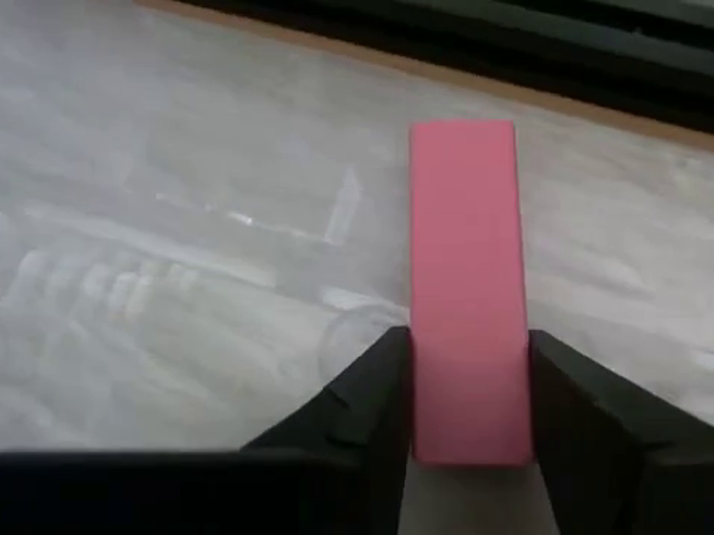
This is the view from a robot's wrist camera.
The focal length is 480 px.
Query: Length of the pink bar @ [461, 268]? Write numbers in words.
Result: Seven centimetres
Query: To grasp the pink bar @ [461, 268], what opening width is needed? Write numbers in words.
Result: Two centimetres
